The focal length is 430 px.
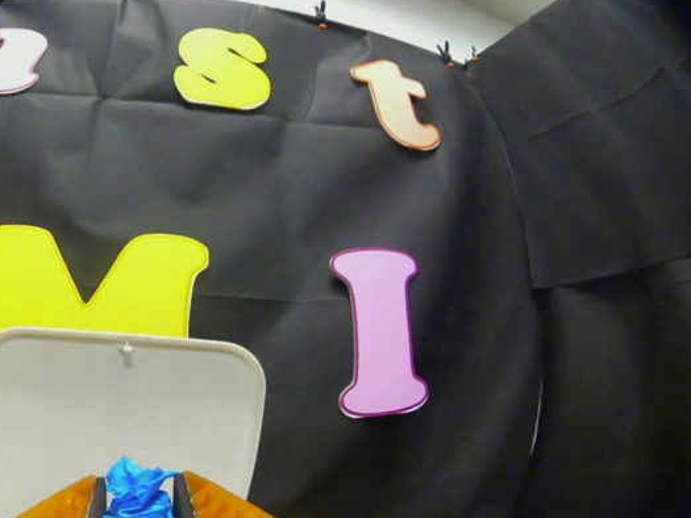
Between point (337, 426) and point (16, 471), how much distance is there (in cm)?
52.2

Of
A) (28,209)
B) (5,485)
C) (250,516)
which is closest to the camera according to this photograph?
(250,516)

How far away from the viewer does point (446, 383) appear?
27.78 inches

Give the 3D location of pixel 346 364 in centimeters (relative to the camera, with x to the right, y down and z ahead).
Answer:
(0.9, 18.4, 65.0)

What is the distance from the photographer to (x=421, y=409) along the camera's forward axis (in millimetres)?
687

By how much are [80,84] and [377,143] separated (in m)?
0.563

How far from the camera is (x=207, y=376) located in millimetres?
226

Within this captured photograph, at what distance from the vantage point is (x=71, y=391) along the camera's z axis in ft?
0.599

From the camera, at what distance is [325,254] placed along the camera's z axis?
693 millimetres

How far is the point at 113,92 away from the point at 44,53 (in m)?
0.177

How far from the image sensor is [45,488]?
0.164 m

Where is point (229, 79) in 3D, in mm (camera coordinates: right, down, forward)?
(-183, -393, 727)

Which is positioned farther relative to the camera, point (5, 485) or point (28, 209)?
point (28, 209)

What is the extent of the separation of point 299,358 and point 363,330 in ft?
0.395

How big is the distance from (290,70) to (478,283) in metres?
0.592

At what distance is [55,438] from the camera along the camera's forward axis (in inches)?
6.82

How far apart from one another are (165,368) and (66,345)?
2.32 inches

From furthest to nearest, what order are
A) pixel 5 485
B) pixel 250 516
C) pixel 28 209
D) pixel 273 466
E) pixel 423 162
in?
pixel 423 162, pixel 273 466, pixel 28 209, pixel 5 485, pixel 250 516

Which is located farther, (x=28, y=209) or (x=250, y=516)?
(x=28, y=209)

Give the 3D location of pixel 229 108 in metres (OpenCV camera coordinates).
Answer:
(-0.183, -0.313, 0.706)

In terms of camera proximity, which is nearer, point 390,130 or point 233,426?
point 233,426

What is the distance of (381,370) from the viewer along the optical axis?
0.668 meters

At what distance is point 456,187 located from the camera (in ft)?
2.671
